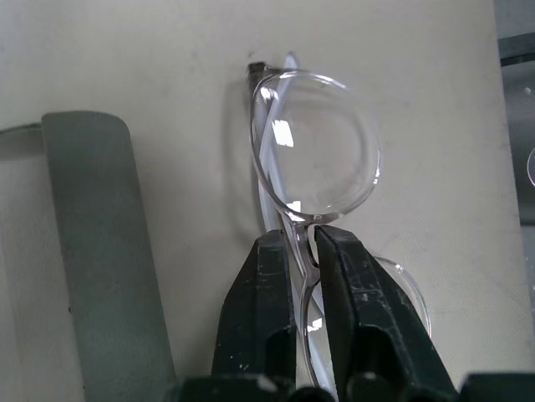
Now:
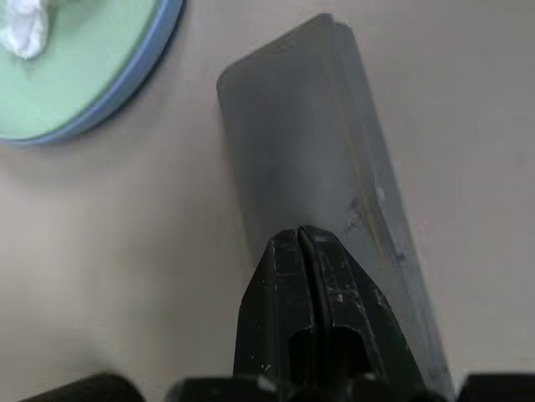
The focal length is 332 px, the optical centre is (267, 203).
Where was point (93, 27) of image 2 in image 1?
out of view
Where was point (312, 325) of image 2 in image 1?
on the gripper
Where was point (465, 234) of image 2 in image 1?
hidden
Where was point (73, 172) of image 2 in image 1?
out of view
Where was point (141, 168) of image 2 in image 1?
out of view
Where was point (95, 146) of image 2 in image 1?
out of view
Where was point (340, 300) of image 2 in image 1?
on the gripper
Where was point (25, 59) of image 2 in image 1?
out of view
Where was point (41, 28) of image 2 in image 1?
out of view
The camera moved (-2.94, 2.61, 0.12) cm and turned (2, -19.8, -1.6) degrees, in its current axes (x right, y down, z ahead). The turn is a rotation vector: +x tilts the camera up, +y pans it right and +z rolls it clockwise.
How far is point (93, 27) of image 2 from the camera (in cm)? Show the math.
Match in image 1: out of view, so can't triangulate
Estimated depth ≈ 16.7 cm
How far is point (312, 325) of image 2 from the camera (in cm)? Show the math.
Match in image 1: it moves with the camera, so can't triangulate
Estimated depth ≈ 6.1 cm
